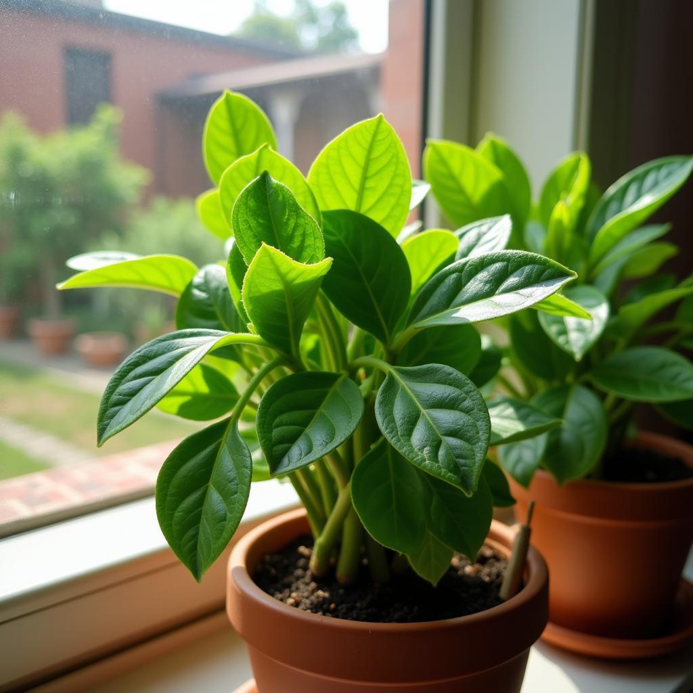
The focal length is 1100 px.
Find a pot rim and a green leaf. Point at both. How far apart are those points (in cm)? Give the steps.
Pot rim: at (375, 627), depth ~ 52.2 cm
Green leaf: at (486, 287), depth ~ 50.6 cm
Gap in the image plane ~ 16.7 cm
Depth gap = 52.2 - 50.6 = 1.6 cm
Total distance = sqrt(gap in the image plane**2 + depth gap**2) = sqrt(16.7**2 + 1.6**2) = 16.8 cm
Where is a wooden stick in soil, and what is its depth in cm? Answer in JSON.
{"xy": [517, 558], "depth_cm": 59.1}
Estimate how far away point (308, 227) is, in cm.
50.8
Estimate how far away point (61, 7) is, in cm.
66.3
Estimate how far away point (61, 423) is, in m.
0.755
